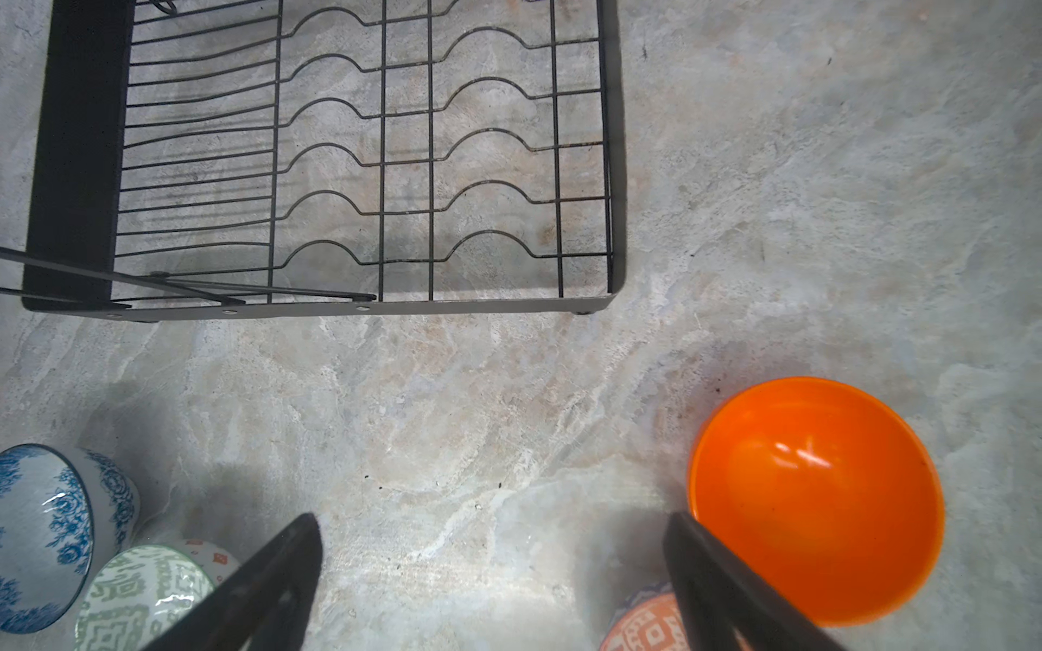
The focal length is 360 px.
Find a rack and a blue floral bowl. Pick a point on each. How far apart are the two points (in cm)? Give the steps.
Rack: at (291, 157), depth ≈ 30.6 cm
Blue floral bowl: at (70, 505), depth ≈ 29.9 cm
Offset in the image plane ≈ 32.5 cm
Depth offset = 30.6 - 29.9 = 0.7 cm
Distance = √(offset in the image plane² + depth offset²) = √(32.5² + 0.7²) = 32.5 cm
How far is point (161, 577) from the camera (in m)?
0.268
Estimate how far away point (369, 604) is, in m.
0.268
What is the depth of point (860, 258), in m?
0.237
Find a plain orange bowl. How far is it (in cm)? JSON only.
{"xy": [815, 484], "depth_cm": 20.8}
